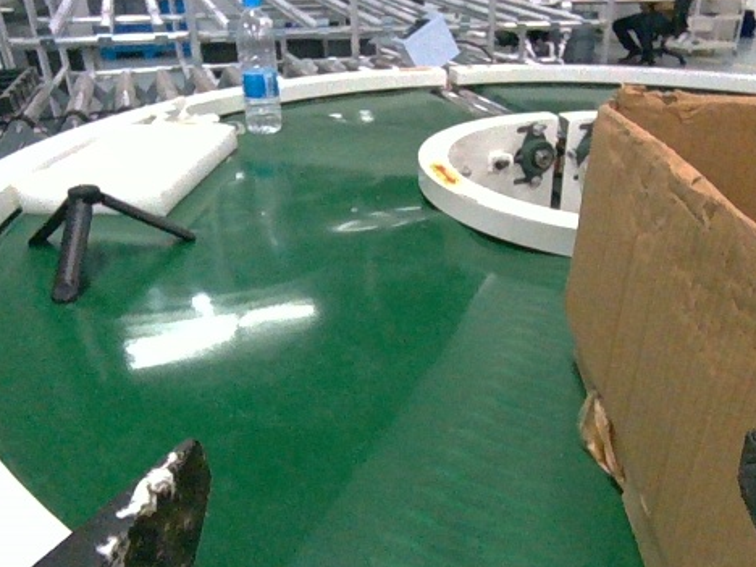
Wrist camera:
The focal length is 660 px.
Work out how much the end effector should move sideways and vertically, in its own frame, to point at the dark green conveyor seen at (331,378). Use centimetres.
left by 7.7, then down by 22.5
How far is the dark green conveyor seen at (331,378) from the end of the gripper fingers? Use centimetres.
40.4
